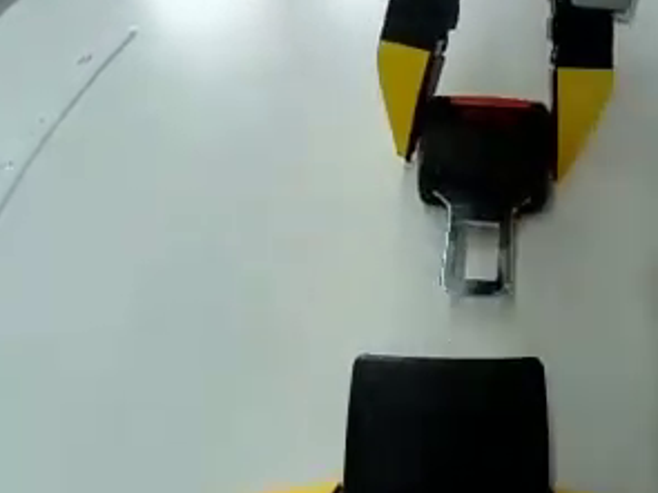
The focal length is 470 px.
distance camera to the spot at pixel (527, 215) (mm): 167
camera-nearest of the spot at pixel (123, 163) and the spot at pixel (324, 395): spot at pixel (324, 395)
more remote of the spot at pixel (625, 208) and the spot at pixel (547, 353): spot at pixel (625, 208)
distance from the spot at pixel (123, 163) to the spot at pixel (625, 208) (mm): 243
